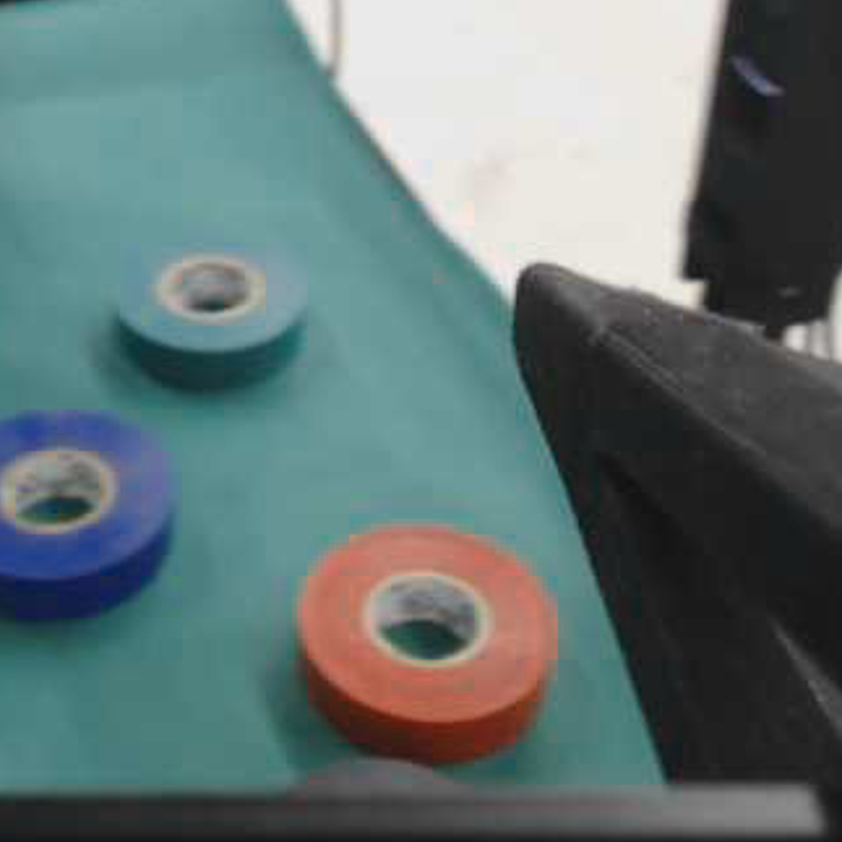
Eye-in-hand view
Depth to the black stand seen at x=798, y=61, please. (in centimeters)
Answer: 40.1 cm
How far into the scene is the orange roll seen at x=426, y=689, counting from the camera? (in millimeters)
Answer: 462 mm
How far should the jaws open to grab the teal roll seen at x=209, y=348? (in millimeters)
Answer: 67 mm
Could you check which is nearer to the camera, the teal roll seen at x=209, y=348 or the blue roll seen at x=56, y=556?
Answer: The blue roll
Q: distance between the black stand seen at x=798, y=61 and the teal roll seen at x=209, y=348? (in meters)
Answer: 0.249 m
